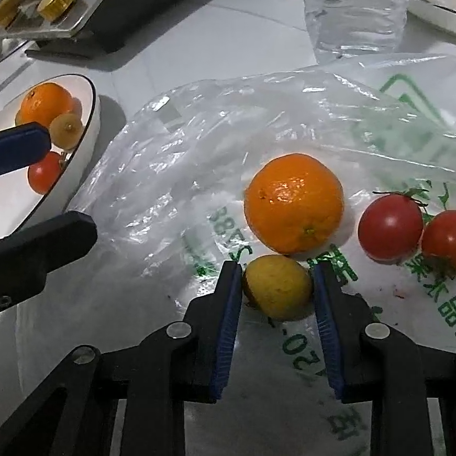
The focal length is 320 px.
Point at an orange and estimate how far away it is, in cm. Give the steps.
Pixel: (293, 204)
Opposite edges: (262, 242), (325, 167)
Size in the image = sqrt((325 - 262)^2 + (242 - 167)^2) = 98 px
Real size ≈ 3.8 cm
Depth = focal length * real size / size in the image = 320 * 3.8 / 98 = 12.4 cm
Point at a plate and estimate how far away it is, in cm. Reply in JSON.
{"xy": [11, 204], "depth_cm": 17.5}
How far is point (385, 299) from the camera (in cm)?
12.3
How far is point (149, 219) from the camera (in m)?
0.141
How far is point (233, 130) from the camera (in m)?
0.145
